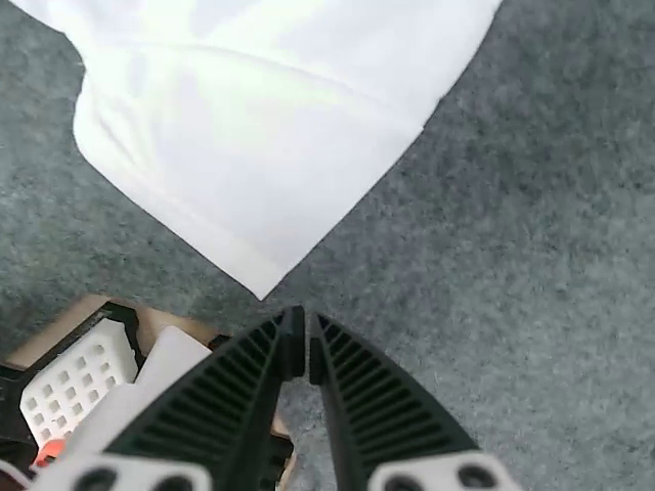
depth of the white shirt at 266,153:
7.9 inches
the spot at pixel 428,356 depth estimate:
9.6 inches
nearer the camera, the spot at pixel 284,78 or the spot at pixel 409,291:
the spot at pixel 284,78
depth of the spot at pixel 90,191:
7.9 inches
sensor-to-spot at pixel 354,195 distance:
8.3 inches
measured depth of the spot at pixel 246,241:
8.4 inches
the spot at pixel 344,201 distance to camera:
8.3 inches
